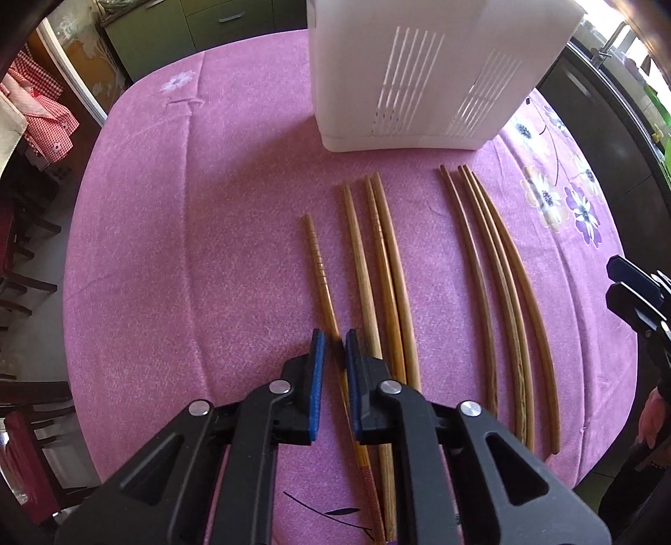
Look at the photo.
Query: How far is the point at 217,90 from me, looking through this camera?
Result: 17.6cm, roughly.
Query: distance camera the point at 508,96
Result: Somewhere near 10.2cm.
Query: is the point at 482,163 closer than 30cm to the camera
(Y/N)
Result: Y
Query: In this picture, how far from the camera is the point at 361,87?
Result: It's 10.2cm away.
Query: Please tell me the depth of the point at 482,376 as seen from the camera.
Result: Looks like 12.7cm.
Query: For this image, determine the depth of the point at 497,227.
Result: I'd say 15.0cm.
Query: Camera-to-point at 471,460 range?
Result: The depth is 4.8cm.
